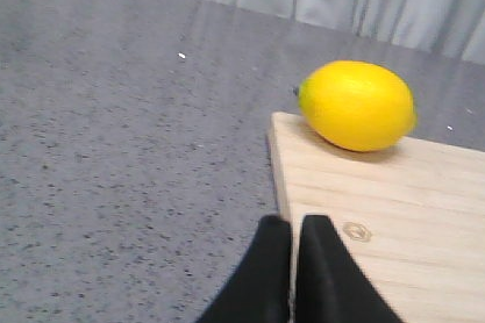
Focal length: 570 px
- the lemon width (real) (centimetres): 8.1
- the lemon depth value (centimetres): 39.0
